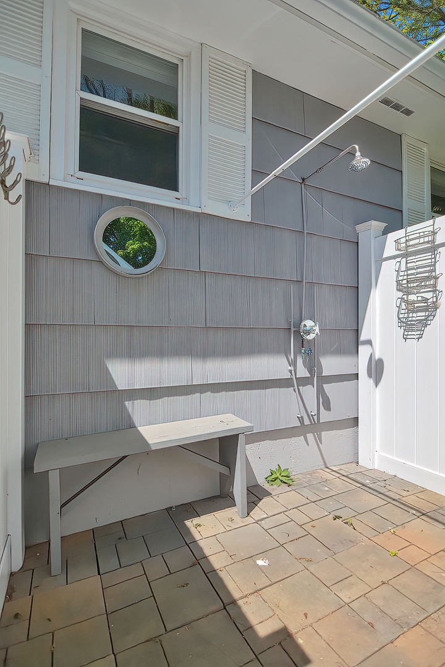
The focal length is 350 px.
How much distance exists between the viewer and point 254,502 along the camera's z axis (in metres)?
2.50

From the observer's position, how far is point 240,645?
1373 millimetres

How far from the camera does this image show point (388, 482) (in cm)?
283

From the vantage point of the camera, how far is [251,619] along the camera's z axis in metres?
1.50

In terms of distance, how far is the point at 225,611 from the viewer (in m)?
1.54

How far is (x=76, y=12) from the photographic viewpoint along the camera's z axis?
7.04ft

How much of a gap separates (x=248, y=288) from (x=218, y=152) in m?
1.04

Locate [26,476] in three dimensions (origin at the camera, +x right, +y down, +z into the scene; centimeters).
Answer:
(-114, 83, 201)

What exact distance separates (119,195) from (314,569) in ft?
8.04

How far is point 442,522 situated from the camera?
2.22 metres

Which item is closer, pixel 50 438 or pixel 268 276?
pixel 50 438

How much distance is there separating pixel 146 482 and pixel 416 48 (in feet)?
12.3

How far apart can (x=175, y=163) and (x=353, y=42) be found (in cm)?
152

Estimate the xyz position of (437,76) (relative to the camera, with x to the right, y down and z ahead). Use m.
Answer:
(1.76, -2.10, 2.83)

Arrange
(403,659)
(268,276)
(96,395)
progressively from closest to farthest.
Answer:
(403,659), (96,395), (268,276)

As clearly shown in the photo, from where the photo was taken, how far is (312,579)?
5.66 ft

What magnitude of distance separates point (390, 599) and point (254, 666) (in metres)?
0.72

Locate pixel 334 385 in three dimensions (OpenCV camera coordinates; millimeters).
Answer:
(1016, 476, 3150)

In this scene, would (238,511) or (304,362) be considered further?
(304,362)

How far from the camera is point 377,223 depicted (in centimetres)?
317

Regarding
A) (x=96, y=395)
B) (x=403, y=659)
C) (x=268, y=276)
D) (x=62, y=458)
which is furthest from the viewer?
(x=268, y=276)

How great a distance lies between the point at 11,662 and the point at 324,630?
4.01ft

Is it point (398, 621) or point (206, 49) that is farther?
point (206, 49)
